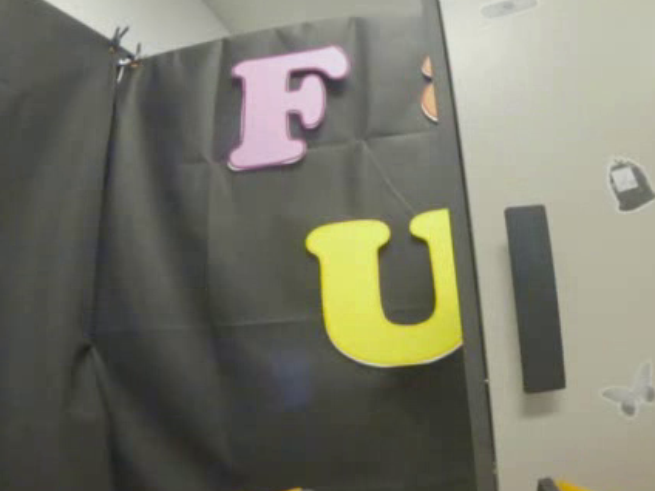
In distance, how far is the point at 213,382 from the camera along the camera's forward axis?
996 millimetres

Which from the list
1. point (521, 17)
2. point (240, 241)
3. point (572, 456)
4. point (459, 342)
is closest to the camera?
point (572, 456)

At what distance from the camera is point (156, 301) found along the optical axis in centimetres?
105.1

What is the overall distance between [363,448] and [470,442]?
210mm

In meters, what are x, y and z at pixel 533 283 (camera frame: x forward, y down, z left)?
(0.378, 0.035, -0.168)

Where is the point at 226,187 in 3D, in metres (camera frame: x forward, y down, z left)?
(1.115, -0.150, 0.236)

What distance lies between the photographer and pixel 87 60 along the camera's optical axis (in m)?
1.158

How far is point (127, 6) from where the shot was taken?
1803 millimetres

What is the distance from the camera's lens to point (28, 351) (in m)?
0.853

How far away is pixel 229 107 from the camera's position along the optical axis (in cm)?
118.8

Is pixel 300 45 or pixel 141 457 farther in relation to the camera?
pixel 300 45

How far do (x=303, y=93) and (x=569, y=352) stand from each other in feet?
3.194

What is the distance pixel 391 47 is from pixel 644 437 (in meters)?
1.131

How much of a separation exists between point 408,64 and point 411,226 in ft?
1.592

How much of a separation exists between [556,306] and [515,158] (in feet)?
0.515

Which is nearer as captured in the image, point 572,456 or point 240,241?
point 572,456

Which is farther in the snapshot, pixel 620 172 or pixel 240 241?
pixel 240 241

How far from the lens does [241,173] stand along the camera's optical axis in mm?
1119

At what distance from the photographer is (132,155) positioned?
1173 mm

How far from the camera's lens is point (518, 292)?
0.380 meters

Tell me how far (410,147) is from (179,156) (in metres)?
0.559

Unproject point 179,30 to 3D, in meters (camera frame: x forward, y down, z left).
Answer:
(2.270, -1.250, 0.816)

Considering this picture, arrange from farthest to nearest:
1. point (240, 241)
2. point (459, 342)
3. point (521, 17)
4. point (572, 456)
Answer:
point (240, 241)
point (459, 342)
point (521, 17)
point (572, 456)
